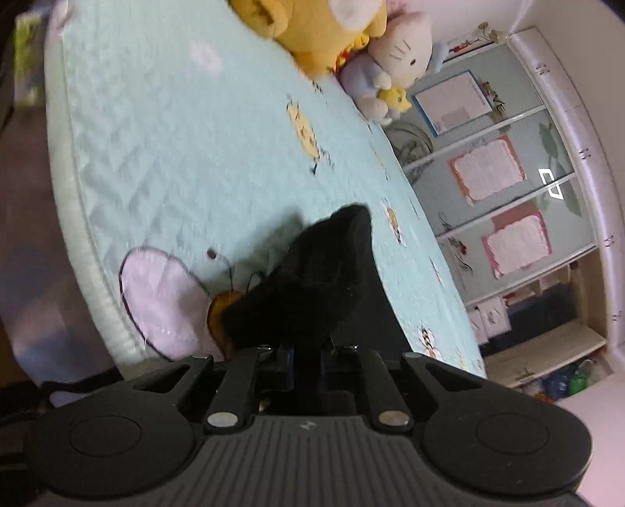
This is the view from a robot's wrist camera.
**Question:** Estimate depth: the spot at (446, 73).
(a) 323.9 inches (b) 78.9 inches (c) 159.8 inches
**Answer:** (b)

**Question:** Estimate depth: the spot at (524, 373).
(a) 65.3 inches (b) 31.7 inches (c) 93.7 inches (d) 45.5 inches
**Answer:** (c)

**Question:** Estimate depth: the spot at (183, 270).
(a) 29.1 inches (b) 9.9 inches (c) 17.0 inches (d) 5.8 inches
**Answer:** (d)

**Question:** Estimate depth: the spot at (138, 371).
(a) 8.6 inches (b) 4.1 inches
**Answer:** (b)

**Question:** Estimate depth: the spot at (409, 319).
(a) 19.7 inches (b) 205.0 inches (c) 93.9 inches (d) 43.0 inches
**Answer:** (a)

